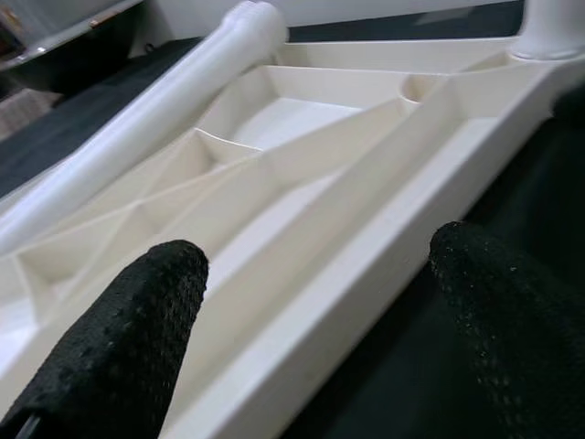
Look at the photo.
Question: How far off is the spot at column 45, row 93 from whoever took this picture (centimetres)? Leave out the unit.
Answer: 87.0

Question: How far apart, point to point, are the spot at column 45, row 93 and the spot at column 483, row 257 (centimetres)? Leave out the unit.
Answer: 105.3

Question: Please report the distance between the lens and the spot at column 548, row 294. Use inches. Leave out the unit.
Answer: 2.5

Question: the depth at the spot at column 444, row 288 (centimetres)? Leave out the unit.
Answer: 9.6

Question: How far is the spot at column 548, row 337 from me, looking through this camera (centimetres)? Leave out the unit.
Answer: 6.2

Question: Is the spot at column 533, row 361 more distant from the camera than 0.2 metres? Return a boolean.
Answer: false

